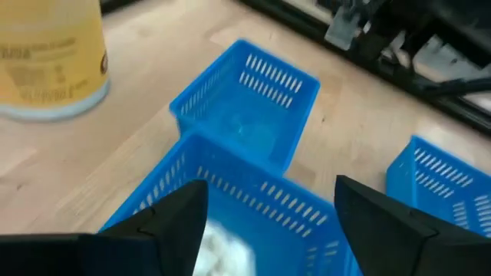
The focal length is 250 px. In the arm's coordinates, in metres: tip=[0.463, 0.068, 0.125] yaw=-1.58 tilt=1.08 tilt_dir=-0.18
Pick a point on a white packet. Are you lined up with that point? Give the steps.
White packet: at (219, 245)
Going straight down, the gripper lands at: (214, 257)
Error right in the picture ≈ 0.003 m
Error up in the picture ≈ 0.009 m
Picture right, in the arm's axes = (cos(yaw), sin(yaw)) = (cos(-1.58), sin(-1.58)) = (-0.009, -1.000)
Picture up, in the arm's axes = (-sin(yaw), cos(yaw)) = (1.000, -0.009)
Move = error right · picture right + error up · picture up = 0.003 · (-0.009, -1.000) + 0.009 · (1.000, -0.009) = (0.009, -0.003) m
Goal = tip + move = (0.463, 0.068) + (0.009, -0.003) = (0.472, 0.065) m
Distance to move = √(0.009² + (-0.003)²) = 0.009 m
Lined up (within 0.02 m)? 0.009 < 0.02, so yes
